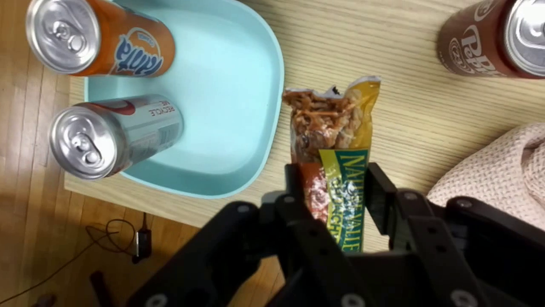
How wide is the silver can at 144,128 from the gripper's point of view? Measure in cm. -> About 5.4cm, judging by the image.
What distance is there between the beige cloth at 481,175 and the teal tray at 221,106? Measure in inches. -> Best guess: 9.5in.
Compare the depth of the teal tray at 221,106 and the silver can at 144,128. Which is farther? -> The teal tray is more distant.
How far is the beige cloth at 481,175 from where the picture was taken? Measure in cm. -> I'd estimate 26.2cm.
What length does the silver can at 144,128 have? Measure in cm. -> 10.9cm, roughly.
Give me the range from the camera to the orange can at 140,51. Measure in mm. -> Approximately 243mm.
